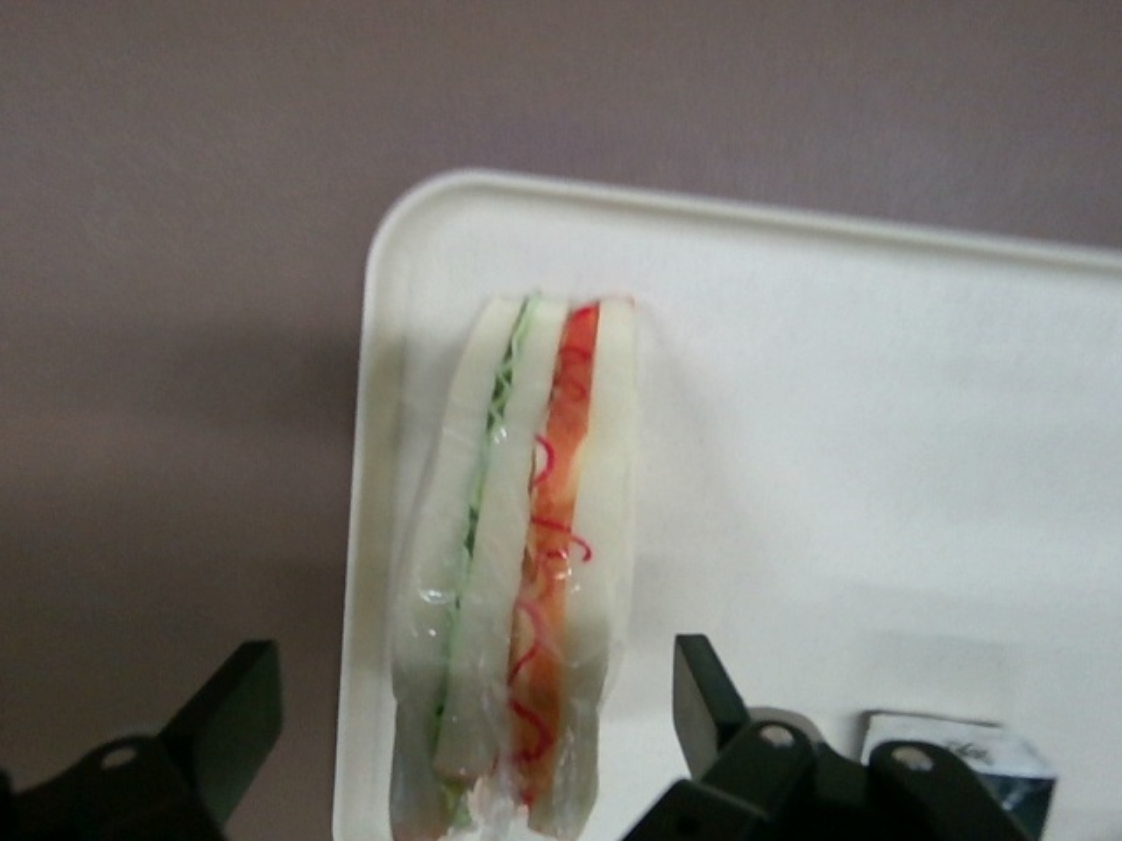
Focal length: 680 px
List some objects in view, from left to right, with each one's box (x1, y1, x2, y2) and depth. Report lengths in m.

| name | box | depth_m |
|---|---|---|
| white plastic tray | [335, 172, 1122, 841] | 0.228 |
| wrapped sandwich | [391, 296, 636, 841] | 0.170 |

